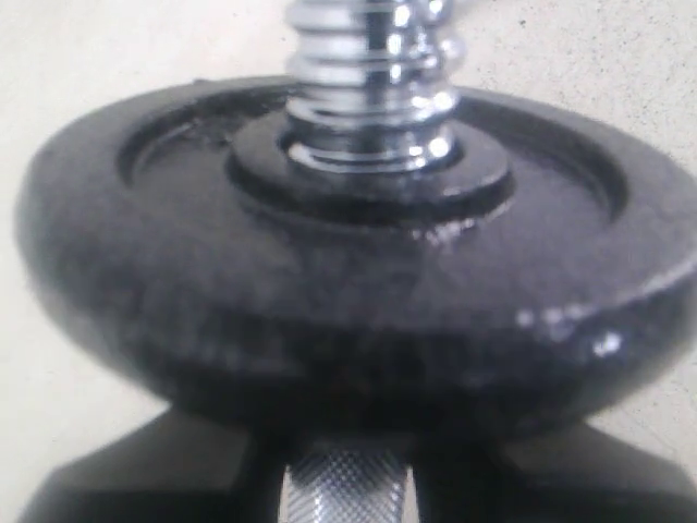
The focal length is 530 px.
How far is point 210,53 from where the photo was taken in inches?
10.69

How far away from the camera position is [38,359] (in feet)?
0.925

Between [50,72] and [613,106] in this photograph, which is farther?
[50,72]

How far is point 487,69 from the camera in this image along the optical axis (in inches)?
9.47

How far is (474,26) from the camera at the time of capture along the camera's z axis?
0.244m

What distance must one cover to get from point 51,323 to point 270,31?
0.188m

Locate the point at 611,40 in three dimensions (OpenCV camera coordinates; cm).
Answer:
(11.2, -8.3, 22.8)

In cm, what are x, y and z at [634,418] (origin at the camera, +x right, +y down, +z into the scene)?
(11.2, 7.0, 21.0)

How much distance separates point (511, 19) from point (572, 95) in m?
0.045

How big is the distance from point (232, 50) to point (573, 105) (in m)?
0.162

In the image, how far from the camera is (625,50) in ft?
0.743

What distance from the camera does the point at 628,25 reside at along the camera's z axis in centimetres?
22.8

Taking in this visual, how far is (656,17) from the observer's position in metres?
0.225

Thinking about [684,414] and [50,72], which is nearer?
[684,414]

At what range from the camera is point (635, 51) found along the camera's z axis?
225 millimetres

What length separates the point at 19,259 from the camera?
29.5 cm

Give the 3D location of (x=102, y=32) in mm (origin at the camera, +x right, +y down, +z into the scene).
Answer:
(-131, -110, 291)

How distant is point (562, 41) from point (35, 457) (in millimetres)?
318

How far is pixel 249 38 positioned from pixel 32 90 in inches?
5.45

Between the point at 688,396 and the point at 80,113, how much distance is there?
1.038 ft
